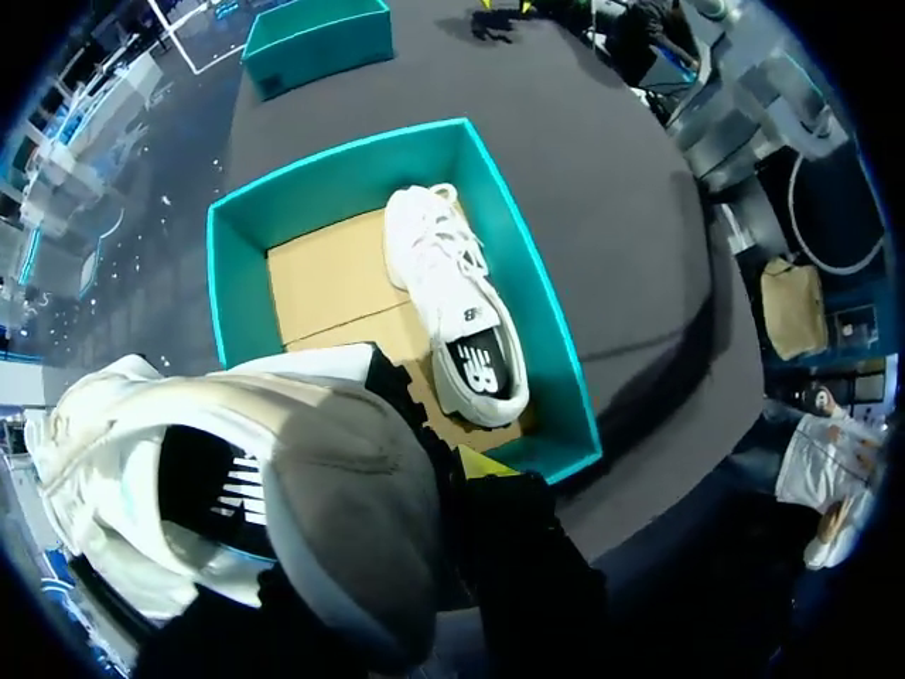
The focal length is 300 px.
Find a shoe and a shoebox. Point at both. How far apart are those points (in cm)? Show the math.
Shoe: pixel (431, 251), depth ≈ 28.9 cm
Shoebox: pixel (297, 275), depth ≈ 36.5 cm
Gap in the image plane ≈ 18.5 cm
Depth gap = 36.5 − 28.9 = 7.6 cm
Distance = √(gap in the image plane² + depth gap²) = √(18.5² + 7.6²) = 20.0 cm
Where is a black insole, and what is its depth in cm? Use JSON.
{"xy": [475, 354], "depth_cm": 31.6}
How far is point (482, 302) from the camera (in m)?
0.27
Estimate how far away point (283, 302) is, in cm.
36.0
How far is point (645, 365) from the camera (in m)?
0.38
